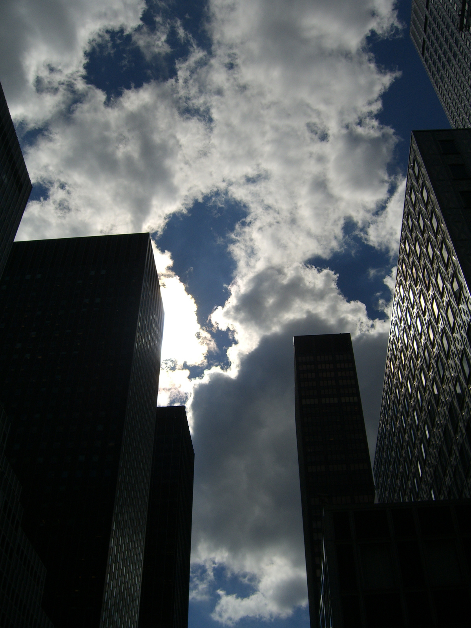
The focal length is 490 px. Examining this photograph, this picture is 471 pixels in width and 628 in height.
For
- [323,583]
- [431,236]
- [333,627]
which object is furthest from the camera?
[431,236]

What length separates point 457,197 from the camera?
5719cm

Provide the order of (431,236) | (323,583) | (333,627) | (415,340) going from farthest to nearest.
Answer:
(415,340) → (431,236) → (323,583) → (333,627)

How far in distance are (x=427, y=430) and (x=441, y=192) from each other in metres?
31.8

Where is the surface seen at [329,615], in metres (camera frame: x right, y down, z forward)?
(8.72, 27.98, 45.56)

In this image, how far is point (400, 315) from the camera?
79688 millimetres

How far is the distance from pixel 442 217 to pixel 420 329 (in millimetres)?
18512

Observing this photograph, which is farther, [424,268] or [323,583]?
[424,268]

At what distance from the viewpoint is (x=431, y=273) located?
61.8m

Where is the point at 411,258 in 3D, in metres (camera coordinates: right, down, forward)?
(25.07, -7.89, 69.81)

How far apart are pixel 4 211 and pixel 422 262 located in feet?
188

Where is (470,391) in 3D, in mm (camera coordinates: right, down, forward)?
(24481, 8051, 51281)

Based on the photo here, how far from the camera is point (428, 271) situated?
6278cm

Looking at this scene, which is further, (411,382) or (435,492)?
(411,382)

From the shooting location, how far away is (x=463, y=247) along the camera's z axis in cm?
5256

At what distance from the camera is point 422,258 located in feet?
213

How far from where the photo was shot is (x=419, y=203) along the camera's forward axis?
211 ft

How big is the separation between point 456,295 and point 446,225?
8.09 m

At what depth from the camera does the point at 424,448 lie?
226 ft

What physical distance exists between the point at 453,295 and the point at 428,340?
12.7m

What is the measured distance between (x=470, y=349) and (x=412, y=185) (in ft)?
88.4

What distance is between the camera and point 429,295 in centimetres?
6297

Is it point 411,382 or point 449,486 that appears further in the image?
point 411,382
